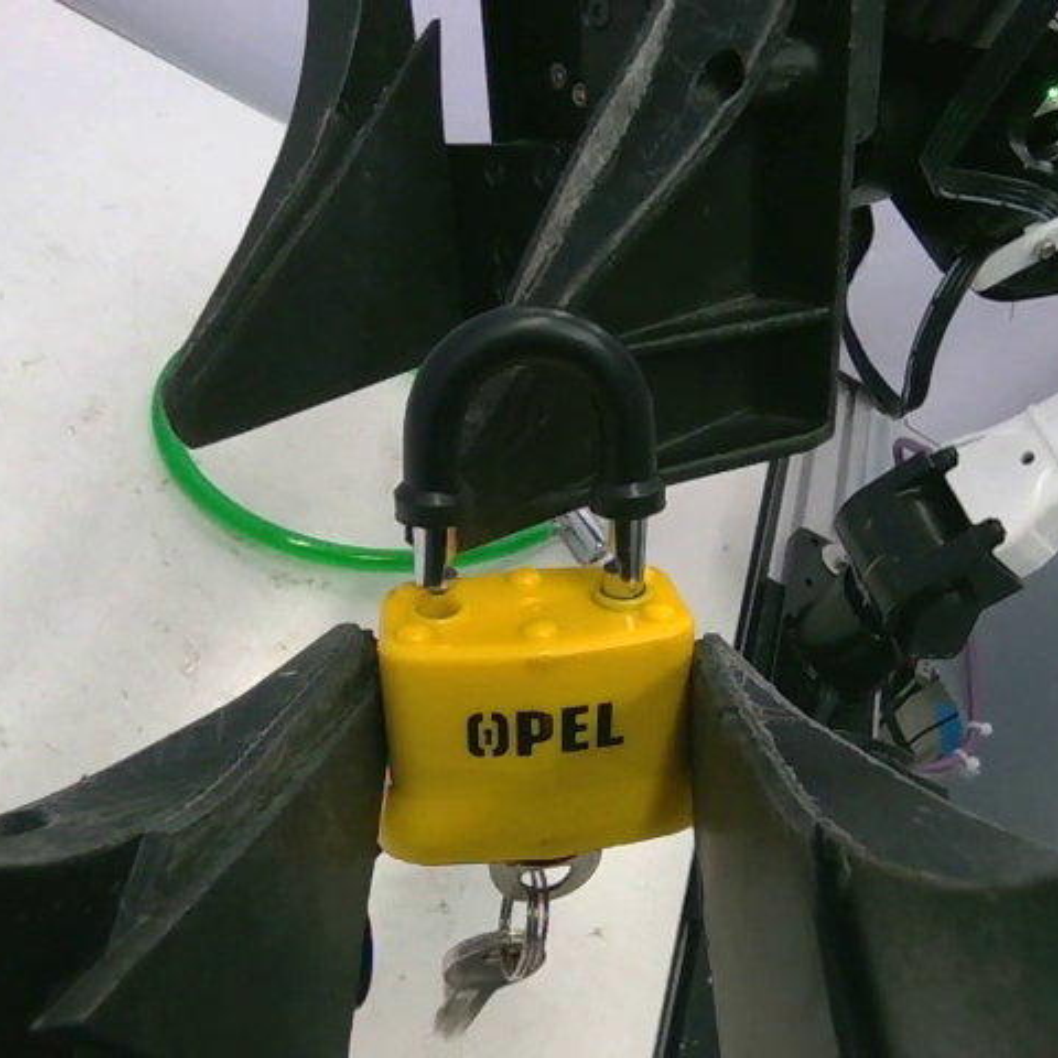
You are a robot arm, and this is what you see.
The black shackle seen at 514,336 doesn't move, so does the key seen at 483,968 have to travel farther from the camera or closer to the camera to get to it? Closer
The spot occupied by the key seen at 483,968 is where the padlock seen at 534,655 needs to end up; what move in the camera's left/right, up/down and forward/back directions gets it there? Left 1.1 cm, then down 6.4 cm, then forward 4.8 cm
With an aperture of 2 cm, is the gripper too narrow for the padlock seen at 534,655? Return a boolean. True
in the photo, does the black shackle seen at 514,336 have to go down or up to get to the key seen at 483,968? Down
